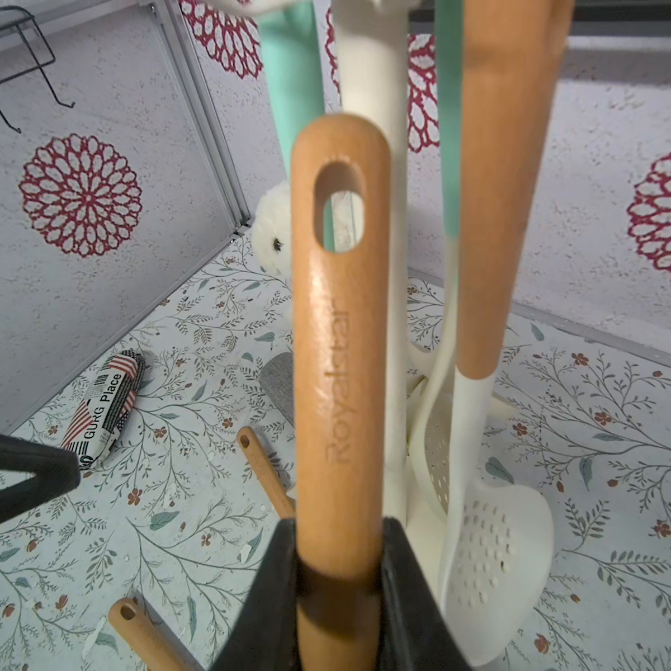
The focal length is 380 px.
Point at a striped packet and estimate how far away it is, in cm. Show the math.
Pixel: (102, 413)
Edge pixels: (85, 398), (126, 418)
Span in pixels = sqrt((126 - 85)^2 + (418 - 398)^2) = 46 px
Physical span ≈ 5.6 cm
Depth = focal length * physical span / span in pixels = 380 * 5.6 / 46 = 46.3 cm
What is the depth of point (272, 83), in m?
0.123
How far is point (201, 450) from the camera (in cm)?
46.8
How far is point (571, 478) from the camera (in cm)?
38.6
